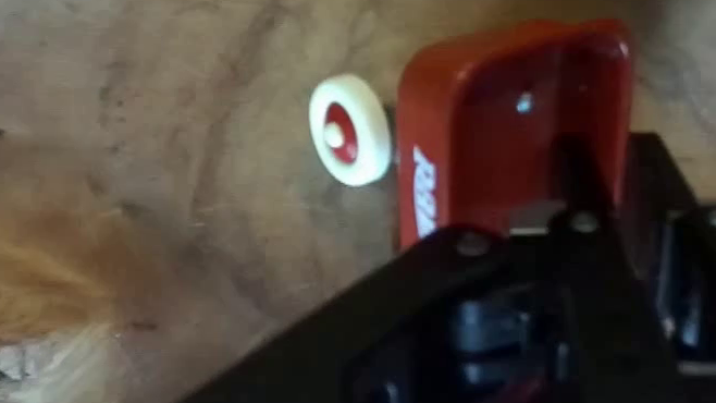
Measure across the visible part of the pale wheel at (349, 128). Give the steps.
True size ~ 2.5 cm
Edges: (331, 77), (369, 183)
Apparent size = sqrt((369 - 331)**2 + (183 - 77)**2) = 113 px
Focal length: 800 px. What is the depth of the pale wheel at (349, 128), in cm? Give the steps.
Distance = focal length * true size / apparent size = 800 * 2.5 / 113 = 17.7 cm
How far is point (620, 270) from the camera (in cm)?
10.9
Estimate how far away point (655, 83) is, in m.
0.19
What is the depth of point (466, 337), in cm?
12.0
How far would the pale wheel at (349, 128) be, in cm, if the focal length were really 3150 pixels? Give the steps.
Distance = focal length * true size / apparent size = 3150 * 2.5 / 113 = 69.7 cm
